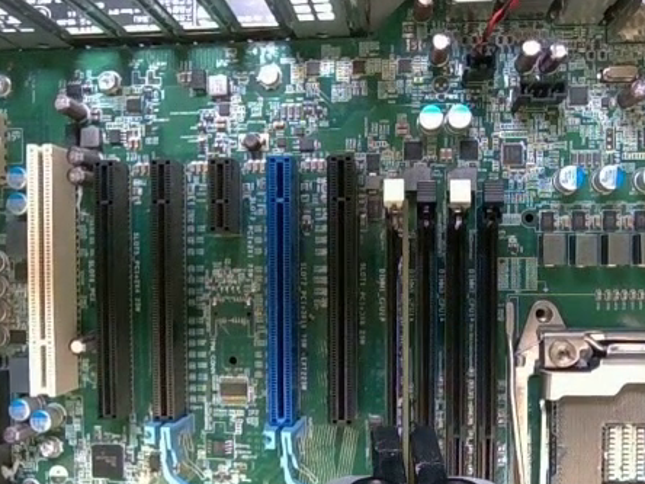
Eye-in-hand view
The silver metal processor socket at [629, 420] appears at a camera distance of 17.8 centimeters.
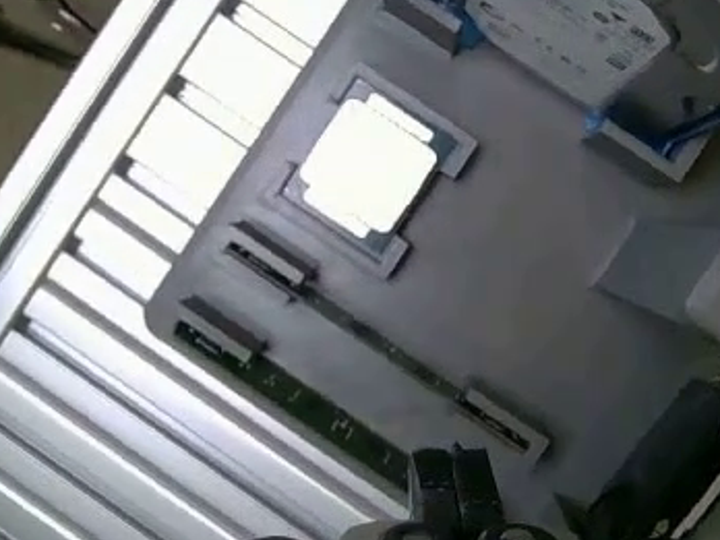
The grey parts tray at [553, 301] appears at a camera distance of 31.8 centimeters.
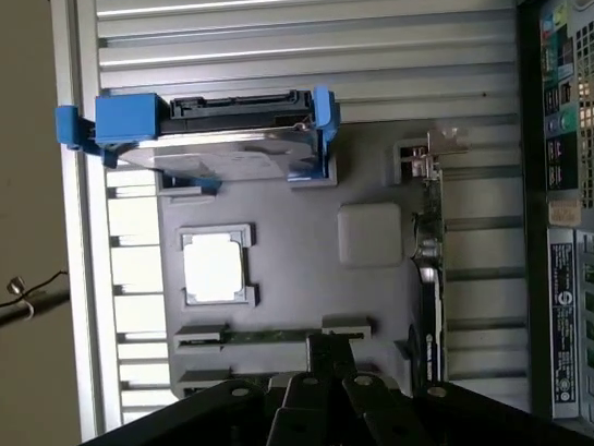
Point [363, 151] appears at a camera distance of 32.6 centimeters.
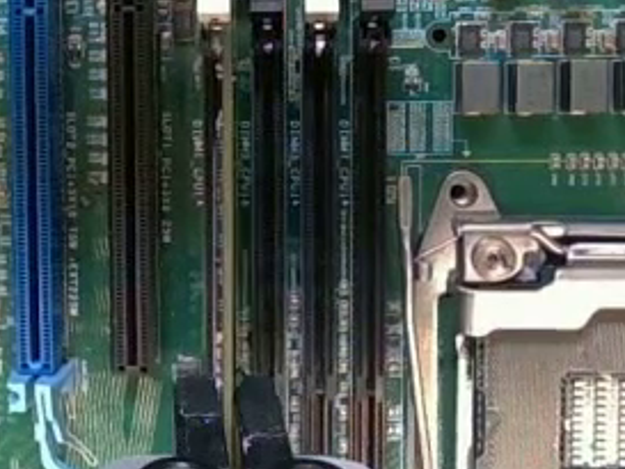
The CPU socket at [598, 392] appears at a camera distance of 19.7 centimeters.
